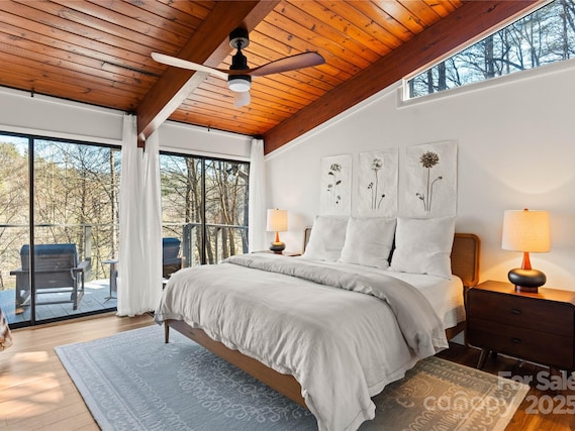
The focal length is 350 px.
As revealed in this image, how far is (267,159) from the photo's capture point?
552 centimetres

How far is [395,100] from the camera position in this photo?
12.7ft

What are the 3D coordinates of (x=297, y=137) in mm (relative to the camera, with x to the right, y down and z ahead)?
(143, -1119, 4997)

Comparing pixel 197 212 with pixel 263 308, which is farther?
pixel 197 212

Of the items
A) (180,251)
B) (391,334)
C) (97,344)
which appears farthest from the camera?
(180,251)

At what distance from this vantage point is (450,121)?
3.46 meters

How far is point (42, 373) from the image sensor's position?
2.66m

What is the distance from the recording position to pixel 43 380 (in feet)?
8.43

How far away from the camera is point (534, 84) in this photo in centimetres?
295

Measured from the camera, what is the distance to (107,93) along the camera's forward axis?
3.74 m

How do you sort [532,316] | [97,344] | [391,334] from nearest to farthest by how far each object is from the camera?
[391,334], [532,316], [97,344]

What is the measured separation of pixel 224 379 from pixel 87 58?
3.06 metres

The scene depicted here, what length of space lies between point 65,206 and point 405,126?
389 cm

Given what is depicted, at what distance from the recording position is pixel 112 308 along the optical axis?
4255 millimetres

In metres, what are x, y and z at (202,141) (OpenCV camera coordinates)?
(-1.20, -1.04, 4.89)

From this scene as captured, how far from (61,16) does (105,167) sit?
1.86m

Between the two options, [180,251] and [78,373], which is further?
[180,251]

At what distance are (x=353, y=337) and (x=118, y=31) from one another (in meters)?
3.00

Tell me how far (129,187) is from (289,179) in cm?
221

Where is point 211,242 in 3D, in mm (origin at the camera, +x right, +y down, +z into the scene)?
(-1131, 407, 5141)

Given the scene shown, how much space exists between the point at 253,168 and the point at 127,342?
10.0ft

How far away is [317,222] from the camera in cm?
437

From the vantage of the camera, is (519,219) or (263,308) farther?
(519,219)
